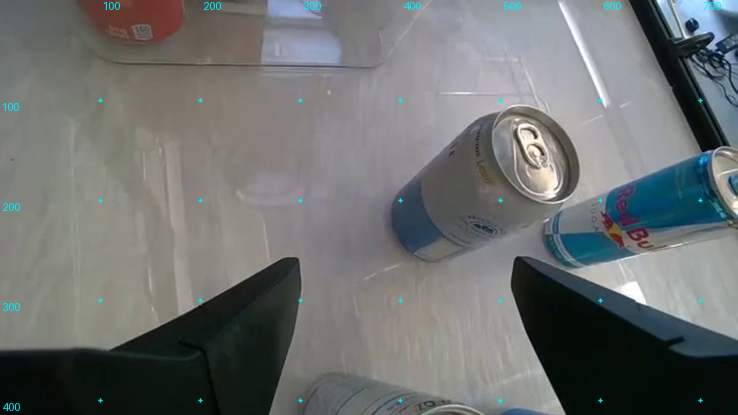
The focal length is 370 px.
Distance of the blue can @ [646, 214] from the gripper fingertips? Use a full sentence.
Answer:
The Euclidean distance from the gripper fingertips to the blue can @ [646, 214] is 0.216 meters.
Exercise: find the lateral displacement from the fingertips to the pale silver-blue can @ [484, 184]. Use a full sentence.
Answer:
In the left-right direction, the pale silver-blue can @ [484, 184] is displaced from the claw by 0.042 meters right.
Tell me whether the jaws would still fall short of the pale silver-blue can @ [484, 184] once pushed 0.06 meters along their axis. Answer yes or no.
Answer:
yes
